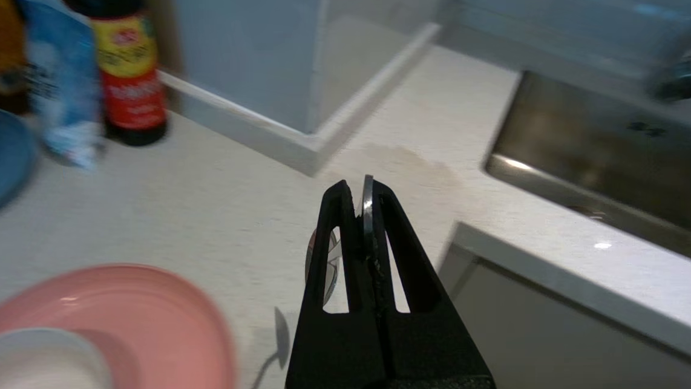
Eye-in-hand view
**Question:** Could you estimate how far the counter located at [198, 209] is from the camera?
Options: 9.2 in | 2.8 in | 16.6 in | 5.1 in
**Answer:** 16.6 in

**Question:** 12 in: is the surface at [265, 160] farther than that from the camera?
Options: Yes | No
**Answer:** Yes

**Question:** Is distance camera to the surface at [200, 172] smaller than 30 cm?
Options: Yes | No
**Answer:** No

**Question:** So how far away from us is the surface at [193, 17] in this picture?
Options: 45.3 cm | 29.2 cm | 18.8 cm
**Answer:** 45.3 cm

